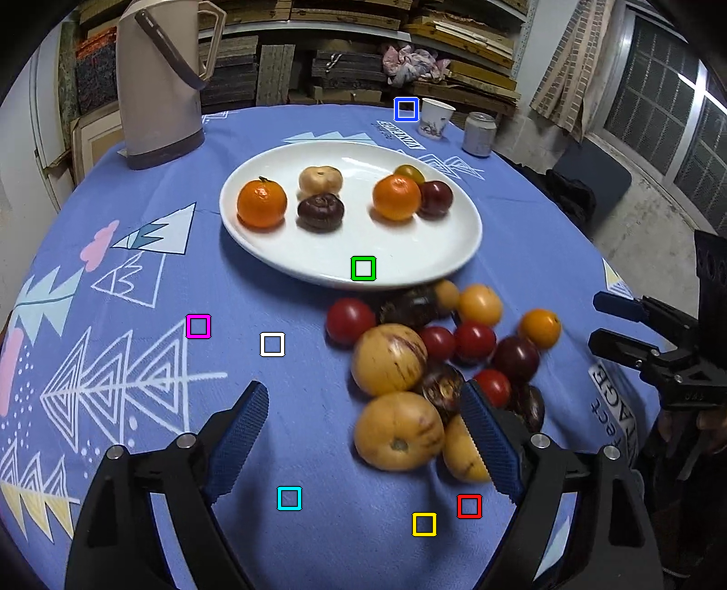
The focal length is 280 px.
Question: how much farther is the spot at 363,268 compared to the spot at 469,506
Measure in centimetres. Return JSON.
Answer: {"result_cm": 9.6}

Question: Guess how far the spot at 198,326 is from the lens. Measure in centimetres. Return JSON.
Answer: {"result_cm": 17.5}

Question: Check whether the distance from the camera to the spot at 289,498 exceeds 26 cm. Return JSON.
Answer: {"result": false}

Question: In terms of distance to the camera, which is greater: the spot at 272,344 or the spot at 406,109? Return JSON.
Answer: {"result": "spot at 406,109"}

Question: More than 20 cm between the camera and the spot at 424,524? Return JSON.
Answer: {"result": false}

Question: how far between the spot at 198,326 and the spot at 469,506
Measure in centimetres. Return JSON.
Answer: {"result_cm": 21.6}

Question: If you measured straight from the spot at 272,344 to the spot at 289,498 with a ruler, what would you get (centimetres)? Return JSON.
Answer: {"result_cm": 9.9}

